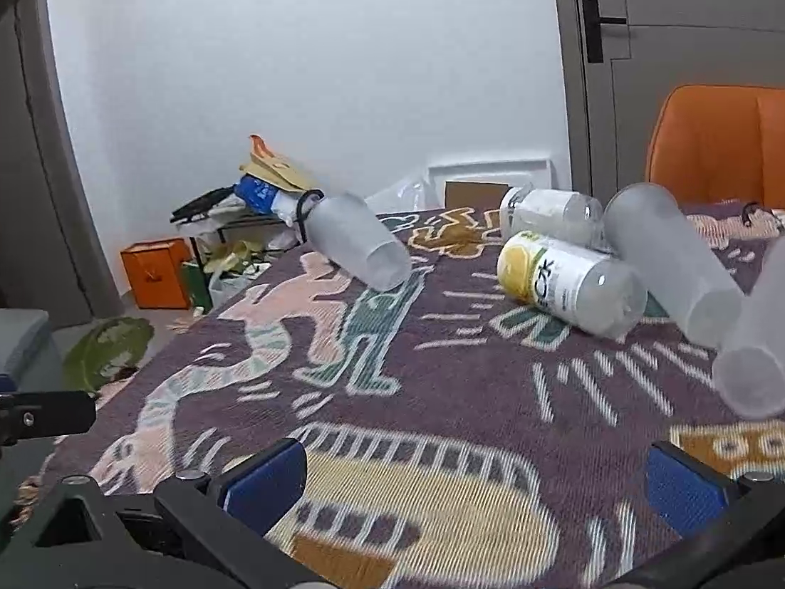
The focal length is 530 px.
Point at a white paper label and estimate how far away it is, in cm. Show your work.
Position in the image: (544, 271)
Opposite edges: (531, 304), (560, 241)
Span in the image = sqrt((560 - 531)**2 + (304 - 241)**2) = 69 px
True span ~ 5.7 cm
Distance = focal length * true span / span in the image = 530 * 5.7 / 69 = 43.8 cm
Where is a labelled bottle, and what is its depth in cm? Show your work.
Position in the image: (595, 293)
Opposite edges: (557, 317), (586, 249)
Span in the image = sqrt((586 - 557)**2 + (317 - 249)**2) = 74 px
True span ~ 5.9 cm
Distance = focal length * true span / span in the image = 530 * 5.9 / 74 = 42.3 cm
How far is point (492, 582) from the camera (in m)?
0.238
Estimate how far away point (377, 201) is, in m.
1.861
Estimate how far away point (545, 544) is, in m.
0.254
